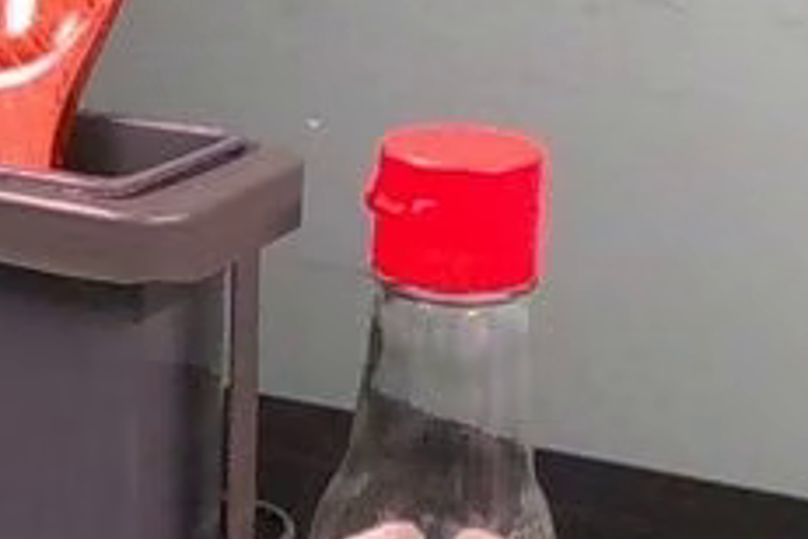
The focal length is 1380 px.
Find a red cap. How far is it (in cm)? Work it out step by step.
Pixel: (452, 197)
Edge pixels: (368, 202), (538, 217)
Apparent span = sqrt((538 - 368)**2 + (217 - 202)**2) = 171 px
Real span ~ 2.9 cm
Distance = focal length * real span / apparent span = 1380 * 2.9 / 171 = 23.4 cm
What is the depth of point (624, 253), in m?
0.80
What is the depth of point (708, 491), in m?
0.49
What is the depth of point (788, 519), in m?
0.48
